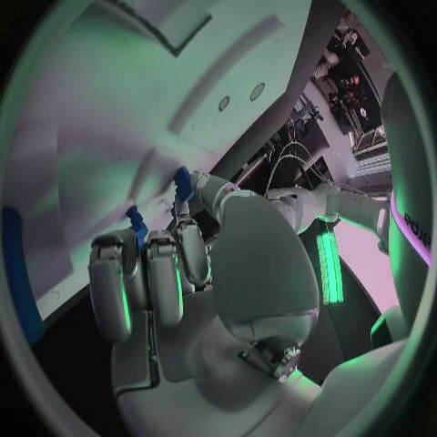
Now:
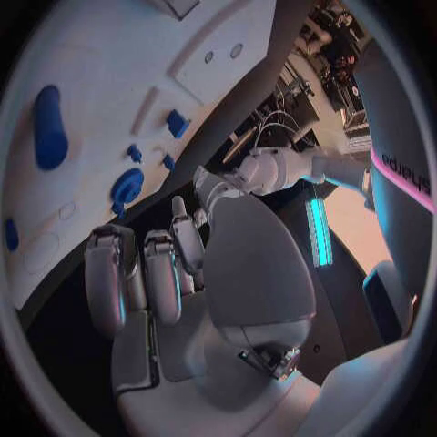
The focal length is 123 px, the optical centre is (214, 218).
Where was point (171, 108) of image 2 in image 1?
[177, 167]
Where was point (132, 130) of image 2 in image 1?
[130, 195]
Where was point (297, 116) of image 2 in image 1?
[307, 144]
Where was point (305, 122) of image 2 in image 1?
[315, 149]
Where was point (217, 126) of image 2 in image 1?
[229, 164]
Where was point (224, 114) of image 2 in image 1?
[237, 153]
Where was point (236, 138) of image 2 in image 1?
[247, 166]
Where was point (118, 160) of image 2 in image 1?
[117, 222]
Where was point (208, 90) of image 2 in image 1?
[222, 137]
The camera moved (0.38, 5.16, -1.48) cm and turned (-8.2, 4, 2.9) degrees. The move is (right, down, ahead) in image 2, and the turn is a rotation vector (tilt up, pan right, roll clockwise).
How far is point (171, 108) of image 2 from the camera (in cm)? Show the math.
In image 1: (177, 167)
Lens distortion: too large to triangulate
Depth by eye: about 12.4 cm
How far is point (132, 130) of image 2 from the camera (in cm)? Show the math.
In image 1: (130, 195)
Lens distortion: too large to triangulate
Depth by eye: about 10.5 cm
